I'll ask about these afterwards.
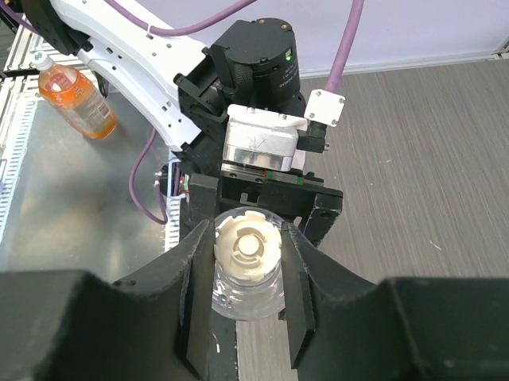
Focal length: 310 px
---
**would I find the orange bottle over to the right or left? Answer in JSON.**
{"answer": "left"}

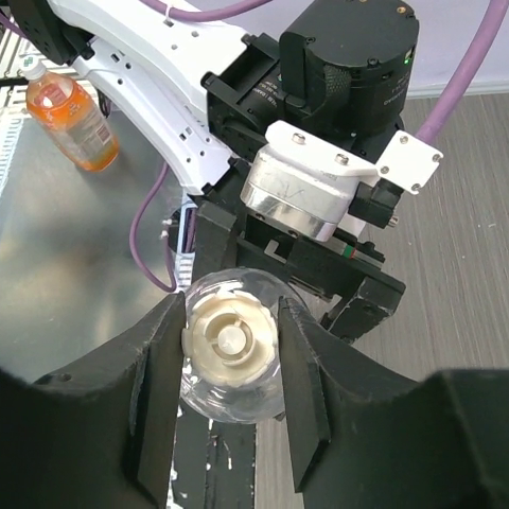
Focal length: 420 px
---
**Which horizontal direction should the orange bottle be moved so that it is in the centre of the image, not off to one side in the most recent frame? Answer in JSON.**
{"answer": "right"}

